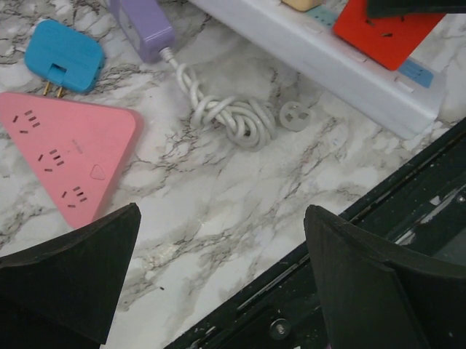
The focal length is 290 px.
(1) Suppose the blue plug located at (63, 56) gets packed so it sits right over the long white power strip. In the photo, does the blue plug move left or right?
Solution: Right.
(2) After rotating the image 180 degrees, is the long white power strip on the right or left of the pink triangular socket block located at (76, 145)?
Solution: Left.
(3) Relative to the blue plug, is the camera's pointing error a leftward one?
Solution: No.
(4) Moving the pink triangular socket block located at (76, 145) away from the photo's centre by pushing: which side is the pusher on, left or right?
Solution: Right.
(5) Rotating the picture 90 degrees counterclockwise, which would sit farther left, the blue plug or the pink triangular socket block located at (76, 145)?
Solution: The blue plug.
